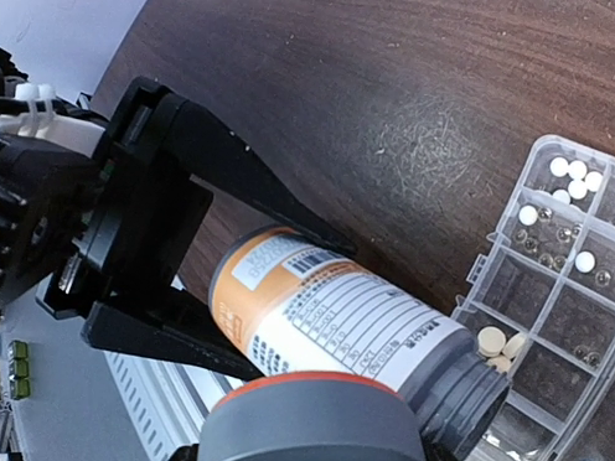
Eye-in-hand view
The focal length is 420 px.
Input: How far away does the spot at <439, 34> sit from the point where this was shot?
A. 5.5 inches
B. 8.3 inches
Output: B.
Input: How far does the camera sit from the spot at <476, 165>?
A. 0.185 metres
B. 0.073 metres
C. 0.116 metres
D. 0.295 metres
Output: A.
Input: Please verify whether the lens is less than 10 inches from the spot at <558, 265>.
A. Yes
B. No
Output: A.
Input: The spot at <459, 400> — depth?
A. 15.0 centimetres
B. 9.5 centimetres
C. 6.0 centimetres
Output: B.
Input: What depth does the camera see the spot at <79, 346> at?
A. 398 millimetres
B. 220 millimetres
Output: A.
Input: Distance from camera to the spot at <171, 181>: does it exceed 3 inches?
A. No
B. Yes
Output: B.
